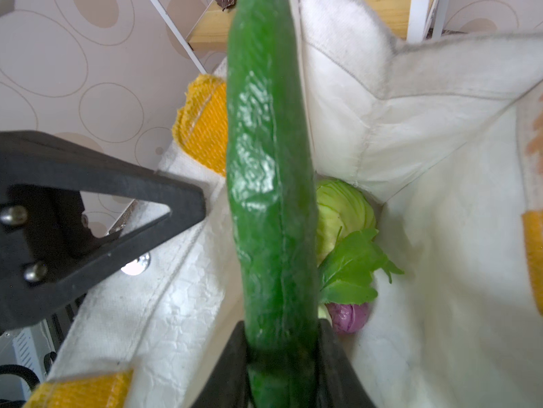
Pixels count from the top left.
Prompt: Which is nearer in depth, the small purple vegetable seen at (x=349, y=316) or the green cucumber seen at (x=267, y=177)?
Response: The green cucumber

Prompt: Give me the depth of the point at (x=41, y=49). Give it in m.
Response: 0.354 m

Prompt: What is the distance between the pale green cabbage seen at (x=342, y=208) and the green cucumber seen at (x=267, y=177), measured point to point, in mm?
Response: 147 mm

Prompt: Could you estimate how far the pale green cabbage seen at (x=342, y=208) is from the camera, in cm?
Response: 19.3 cm

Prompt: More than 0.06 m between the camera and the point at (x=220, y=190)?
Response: Yes

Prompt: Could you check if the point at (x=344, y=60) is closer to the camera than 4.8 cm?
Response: No

